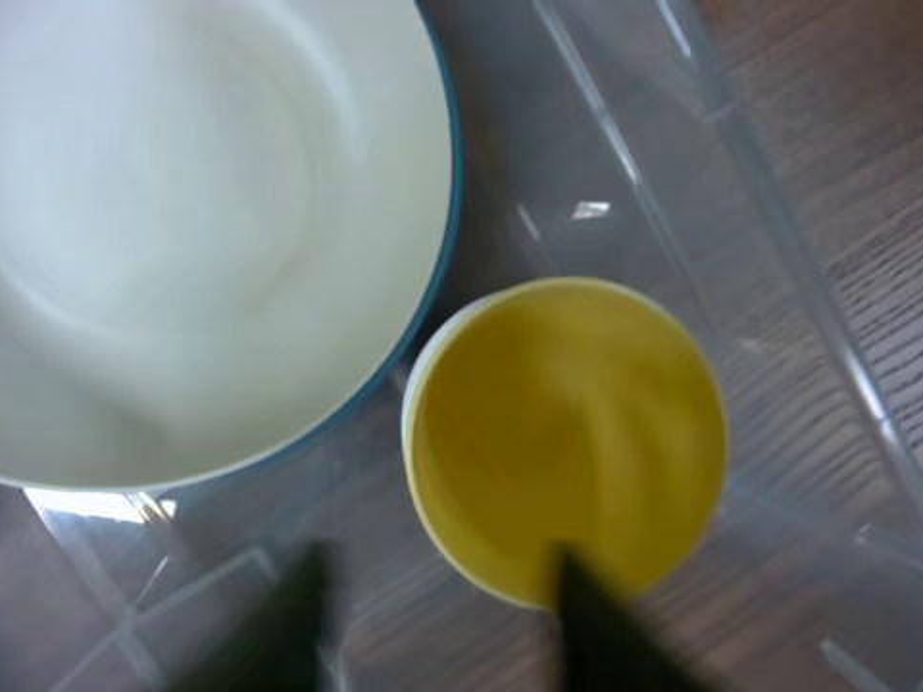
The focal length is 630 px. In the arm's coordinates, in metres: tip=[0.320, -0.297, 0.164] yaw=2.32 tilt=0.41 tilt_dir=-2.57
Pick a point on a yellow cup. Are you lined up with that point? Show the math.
Yellow cup: at (566, 420)
Going straight down, the gripper lands at: (422, 472)
Gap right in the picture ≈ 0.036 m
Gap up in the picture ≈ 0.013 m
Picture right, in the arm's axes = (cos(yaw), sin(yaw)) = (cos(2.32), sin(2.32)) = (-0.681, 0.732)
Picture up, in the arm's axes = (-sin(yaw), cos(yaw)) = (-0.732, -0.681)
Move = gap right * picture right + gap up * picture up = 0.036 * (-0.681, 0.732) + 0.013 * (-0.732, -0.681) = (-0.034, 0.017) m
Target = tip + move = (0.320, -0.297) + (-0.034, 0.017) = (0.286, -0.280) m
Length of the move = sqrt((-0.034)^2 + 0.017^2) = 0.038 m
Lined up (within 0.02 m)? 0.038 >= 0.02, so no
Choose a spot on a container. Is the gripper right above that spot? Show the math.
Container: at (822, 598)
Going straight down, the gripper lands at: (422, 472)
Gap right in the picture ≈ 0.196 m
Gap up in the picture ≈ -0.093 m
Picture right, in the arm's axes = (cos(yaw), sin(yaw)) = (cos(2.32), sin(2.32)) = (-0.681, 0.732)
Picture up, in the arm's axes = (-sin(yaw), cos(yaw)) = (-0.732, -0.681)
Move = gap right * picture right + gap up * picture up = 0.196 * (-0.681, 0.732) + (-0.093) * (-0.732, -0.681) = (-0.065, 0.207) m
Target = tip + move = (0.320, -0.297) + (-0.065, 0.207) = (0.255, -0.090) m
Length of the move = sqrt((-0.065)^2 + 0.207^2) = 0.217 m
Lined up (within 0.02 m)? 0.217 >= 0.02, so no
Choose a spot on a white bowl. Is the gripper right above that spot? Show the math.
White bowl: at (143, 173)
Going straight down, the gripper lands at: (422, 472)
Gap right in the picture ≈ -0.102 m
Gap up in the picture ≈ 0.090 m
Picture right, in the arm's axes = (cos(yaw), sin(yaw)) = (cos(2.32), sin(2.32)) = (-0.681, 0.732)
Picture up, in the arm's axes = (-sin(yaw), cos(yaw)) = (-0.732, -0.681)
Move = gap right * picture right + gap up * picture up = -0.102 * (-0.681, 0.732) + 0.090 * (-0.732, -0.681) = (0.004, -0.136) m
Target = tip + move = (0.320, -0.297) + (0.004, -0.136) = (0.324, -0.433) m
Length of the move = sqrt(0.004^2 + (-0.136)^2) = 0.136 m
Lined up (within 0.02 m)? 0.136 >= 0.02, so no
